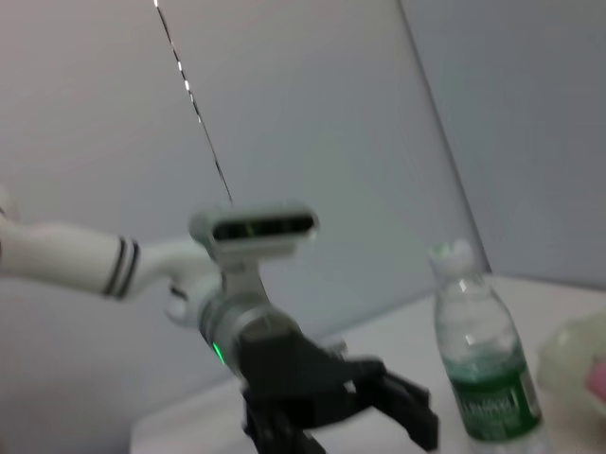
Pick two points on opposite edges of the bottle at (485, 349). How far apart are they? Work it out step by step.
Real span ≈ 5.9 cm
Edge pixels: (443, 364), (519, 338)
Span in pixels = √((519 − 443)² + (364 − 338)²) = 80 px
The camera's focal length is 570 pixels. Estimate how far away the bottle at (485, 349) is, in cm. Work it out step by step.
Depth = focal length × real span ÷ span in pixels = 570 × 5.9 ÷ 80 = 42.0 cm
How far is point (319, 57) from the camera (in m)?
0.890
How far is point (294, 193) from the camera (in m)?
0.888
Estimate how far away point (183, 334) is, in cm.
84.4
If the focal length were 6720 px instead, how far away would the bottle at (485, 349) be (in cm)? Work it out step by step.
Depth = focal length × real span ÷ span in pixels = 6720 × 5.9 ÷ 80 = 495.6 cm
